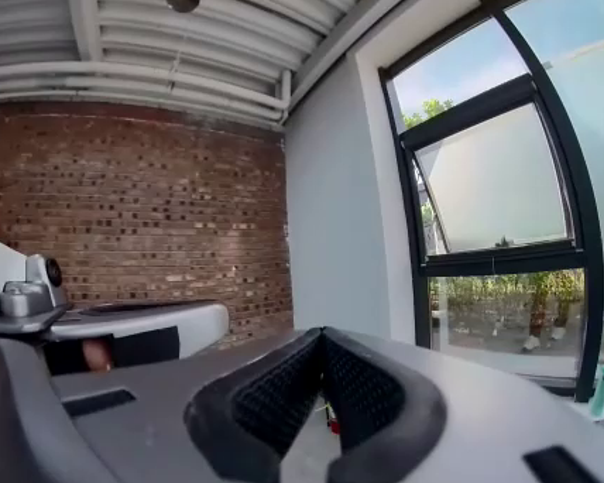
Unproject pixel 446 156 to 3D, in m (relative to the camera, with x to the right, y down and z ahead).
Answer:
(0.913, -0.534, 1.108)

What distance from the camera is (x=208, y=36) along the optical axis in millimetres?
1190

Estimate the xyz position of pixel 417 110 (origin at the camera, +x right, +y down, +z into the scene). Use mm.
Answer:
(787, -902, 1192)

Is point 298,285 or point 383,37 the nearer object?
point 383,37

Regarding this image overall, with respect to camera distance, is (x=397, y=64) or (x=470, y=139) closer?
(x=470, y=139)

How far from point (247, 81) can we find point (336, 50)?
95.2 centimetres

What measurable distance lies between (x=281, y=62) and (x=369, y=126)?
115.8 cm

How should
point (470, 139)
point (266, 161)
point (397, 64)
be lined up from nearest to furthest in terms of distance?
point (470, 139)
point (397, 64)
point (266, 161)

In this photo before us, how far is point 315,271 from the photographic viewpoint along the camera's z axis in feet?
5.46

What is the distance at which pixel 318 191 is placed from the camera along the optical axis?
5.278 ft

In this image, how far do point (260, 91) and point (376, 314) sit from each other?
2.23 m

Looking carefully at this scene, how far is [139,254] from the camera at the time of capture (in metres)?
1.42

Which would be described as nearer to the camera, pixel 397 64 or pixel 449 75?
pixel 449 75

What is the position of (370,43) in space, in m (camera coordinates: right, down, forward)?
(0.444, -1.365, 1.071)

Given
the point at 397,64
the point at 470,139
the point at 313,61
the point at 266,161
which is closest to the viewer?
the point at 470,139

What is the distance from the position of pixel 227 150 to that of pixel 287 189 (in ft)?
2.21

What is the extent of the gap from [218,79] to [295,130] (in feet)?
2.99

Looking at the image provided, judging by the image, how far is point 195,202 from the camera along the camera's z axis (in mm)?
1655

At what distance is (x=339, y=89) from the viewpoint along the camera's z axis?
4.466 feet

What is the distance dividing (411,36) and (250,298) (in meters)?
2.37

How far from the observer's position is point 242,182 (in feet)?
6.13

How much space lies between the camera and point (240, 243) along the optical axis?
1.81 metres

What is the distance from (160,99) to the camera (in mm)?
1440
